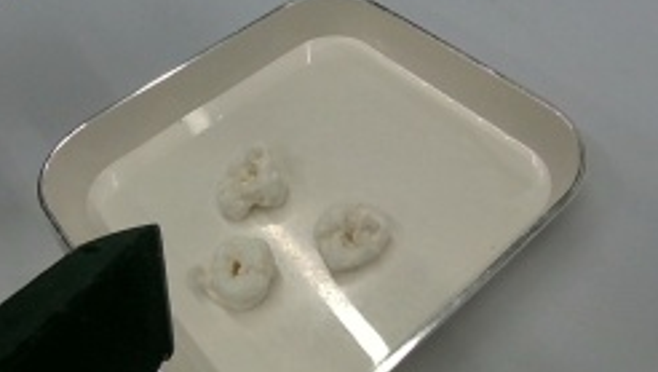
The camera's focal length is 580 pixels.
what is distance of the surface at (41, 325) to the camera 6.5 cm
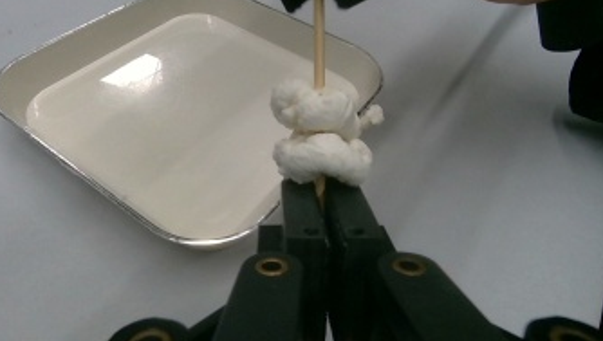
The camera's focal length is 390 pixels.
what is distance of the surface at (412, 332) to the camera 5.6 cm
